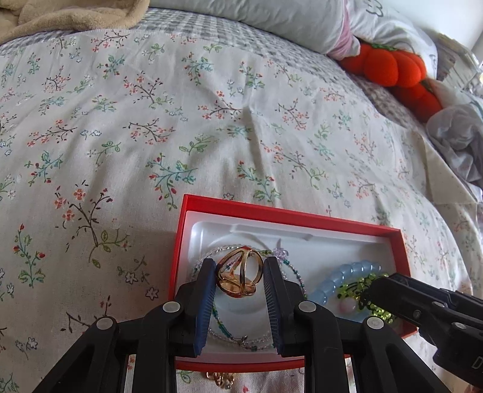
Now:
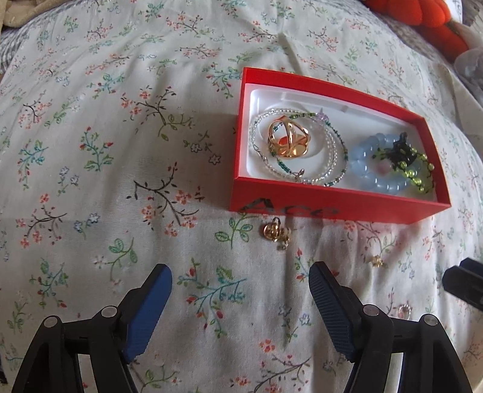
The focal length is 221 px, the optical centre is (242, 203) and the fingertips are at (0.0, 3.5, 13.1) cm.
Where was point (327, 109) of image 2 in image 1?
[286, 240]
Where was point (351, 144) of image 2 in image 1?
[312, 286]
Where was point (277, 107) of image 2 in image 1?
[225, 242]
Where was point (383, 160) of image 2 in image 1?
[347, 299]
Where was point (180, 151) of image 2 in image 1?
[114, 280]
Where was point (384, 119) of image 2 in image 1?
[352, 240]
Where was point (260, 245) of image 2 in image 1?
[203, 385]
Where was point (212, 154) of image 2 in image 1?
[149, 286]
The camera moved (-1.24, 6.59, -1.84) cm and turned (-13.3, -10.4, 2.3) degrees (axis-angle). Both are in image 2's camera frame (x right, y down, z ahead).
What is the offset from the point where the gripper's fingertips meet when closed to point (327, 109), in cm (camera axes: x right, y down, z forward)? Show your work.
In image 1: (286, 240)
Lens distortion: too large to triangulate
Estimated depth ≈ 15.5 cm
Right of the camera ≈ 6.8 cm
Down from the camera ≈ -7.4 cm
From the fingertips = (right, down, depth) - fingertips = (6.8, -7.4, 15.5) - (0.0, 3.5, 13.1) = (6.8, -10.9, 2.4) cm
Between the fingers? no
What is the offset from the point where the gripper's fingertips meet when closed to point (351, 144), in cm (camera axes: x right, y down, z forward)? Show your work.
In image 1: (312, 286)
Lens distortion: too large to triangulate
Estimated depth ≈ 14.7 cm
Right of the camera ≈ 8.3 cm
Down from the camera ≈ -4.4 cm
From the fingertips = (right, down, depth) - fingertips = (8.3, -4.4, 14.7) - (0.0, 3.5, 13.1) = (8.3, -7.9, 1.6) cm
Between the fingers? no
